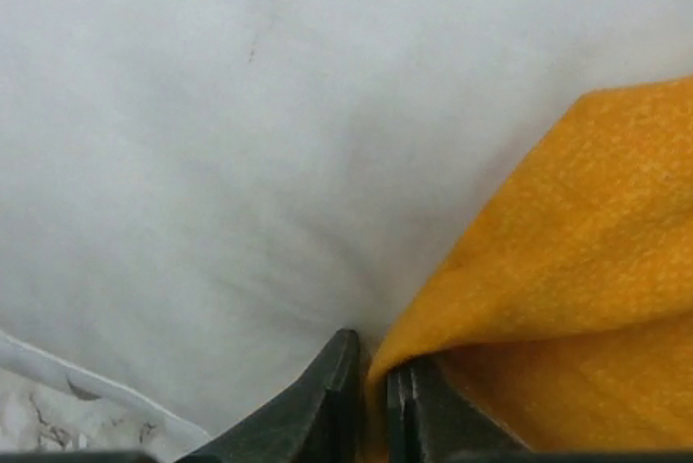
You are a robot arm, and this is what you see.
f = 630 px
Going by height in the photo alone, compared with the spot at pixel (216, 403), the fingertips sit higher.
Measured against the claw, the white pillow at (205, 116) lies left.
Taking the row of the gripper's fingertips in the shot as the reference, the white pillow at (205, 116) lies above it.
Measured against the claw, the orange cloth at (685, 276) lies right.
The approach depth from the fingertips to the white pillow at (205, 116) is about 0.038 m.
